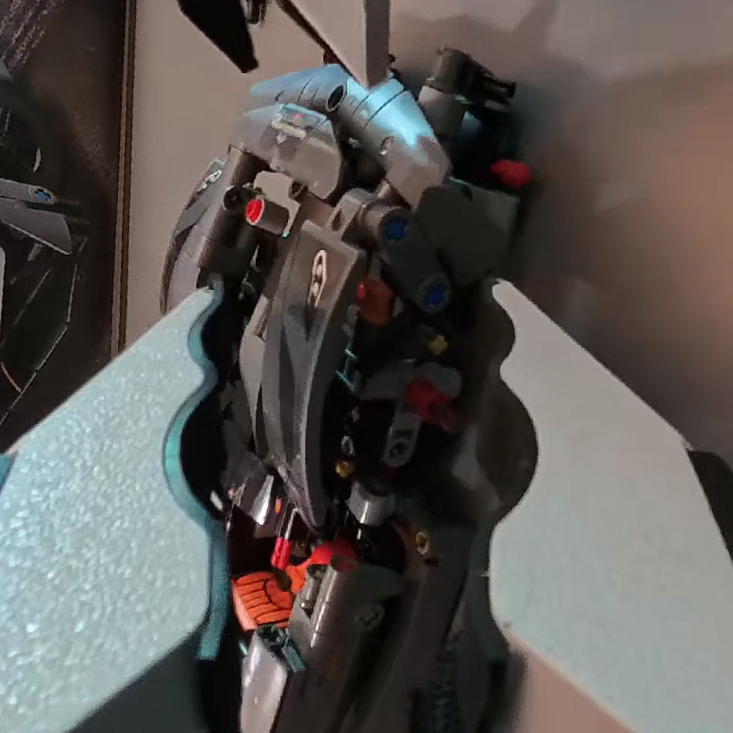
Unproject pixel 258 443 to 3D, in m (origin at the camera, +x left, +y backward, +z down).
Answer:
(0.024, -0.168, 0.017)

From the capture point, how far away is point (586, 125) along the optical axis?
15.2 centimetres

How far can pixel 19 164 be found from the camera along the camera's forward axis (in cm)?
45.8

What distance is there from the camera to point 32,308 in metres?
0.468

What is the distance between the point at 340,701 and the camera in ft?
0.570

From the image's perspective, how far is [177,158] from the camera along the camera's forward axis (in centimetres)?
38.3

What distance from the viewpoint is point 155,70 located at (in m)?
0.425

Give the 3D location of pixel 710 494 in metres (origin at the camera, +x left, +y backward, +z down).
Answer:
(-0.039, -0.087, 0.014)

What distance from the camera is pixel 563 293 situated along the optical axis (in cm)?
15.6

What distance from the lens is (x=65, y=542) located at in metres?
0.079

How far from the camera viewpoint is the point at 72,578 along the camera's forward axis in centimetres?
7.6
